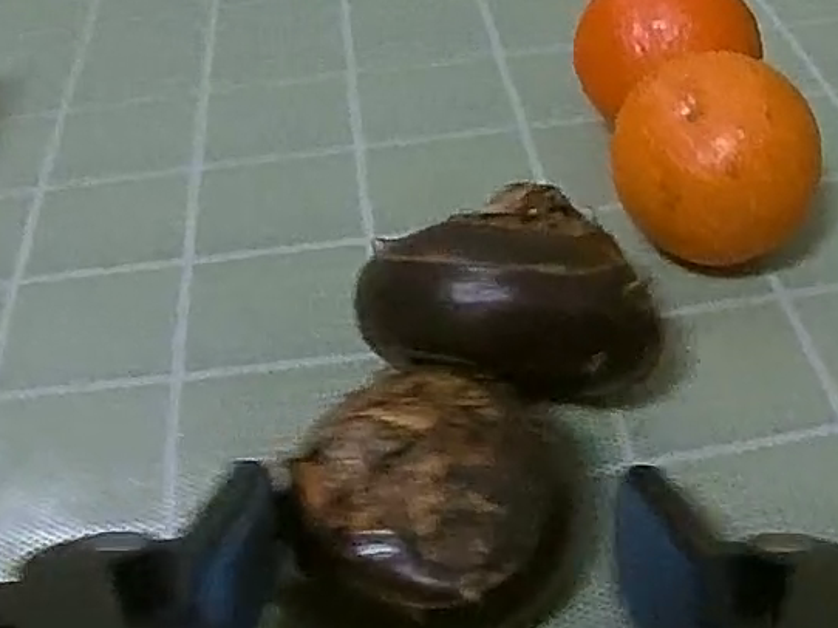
Reading this image like a line of Arabic text, which would you reach first, the small orange fruit located at (711,133) or the dark brown wrinkled fruit located at (523,294)? -> the small orange fruit
If a push sent the small orange fruit located at (711,133) sliding away from the dark brown wrinkled fruit located at (523,294), which direction would it head from the camera's viewpoint, left or right? -> right
